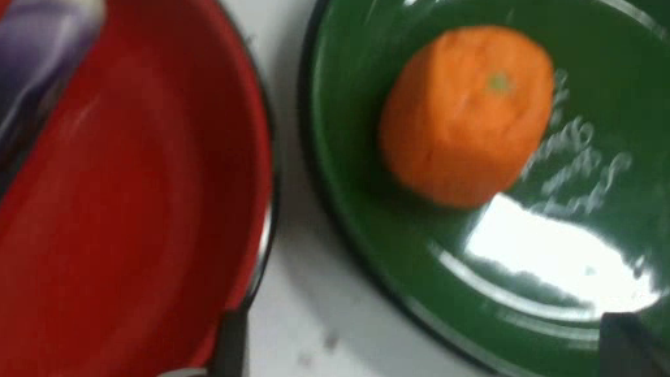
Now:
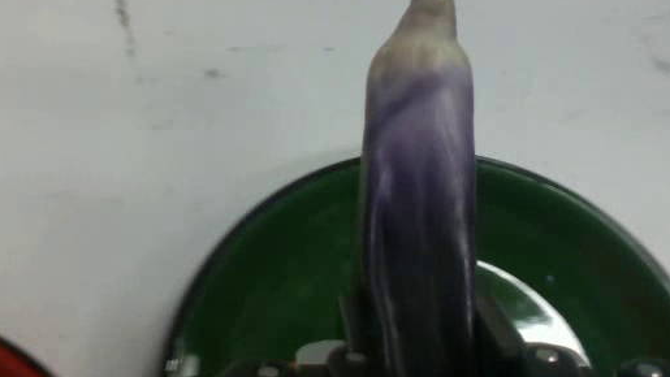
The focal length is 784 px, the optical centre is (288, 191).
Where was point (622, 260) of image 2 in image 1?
out of view
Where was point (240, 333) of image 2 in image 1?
[382, 4]
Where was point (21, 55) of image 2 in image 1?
out of view
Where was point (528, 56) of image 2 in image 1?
out of view
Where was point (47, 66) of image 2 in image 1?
out of view
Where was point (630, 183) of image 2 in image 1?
out of view
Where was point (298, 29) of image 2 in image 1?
out of view
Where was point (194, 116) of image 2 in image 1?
out of view
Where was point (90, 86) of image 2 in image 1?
out of view
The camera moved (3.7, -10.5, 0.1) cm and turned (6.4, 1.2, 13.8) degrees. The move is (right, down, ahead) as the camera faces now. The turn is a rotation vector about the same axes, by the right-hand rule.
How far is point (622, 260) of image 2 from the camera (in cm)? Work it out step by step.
Same point in image 1: out of view, so can't triangulate
Depth by eye ≈ 33.9 cm
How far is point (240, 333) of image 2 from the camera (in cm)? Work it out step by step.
Same point in image 1: (382, 4)
Lens distortion: small
With the camera's turn undone = (382, 4) rotated by (-6.4, -1.2, -13.8) degrees = (328, 79)
Parallax in y = 79 − 333 = -254 px
Pixels from centre = 79 − 191 = -112 px
Depth = (focal length × move down − pixels from centre × move ahead) / parallax = (784 × (-10.5) − (-112) × 0.1) / (-254) = (-8232 − (-11.2)) / (-254) = -8220.8 / (-254) = 32.4 cm
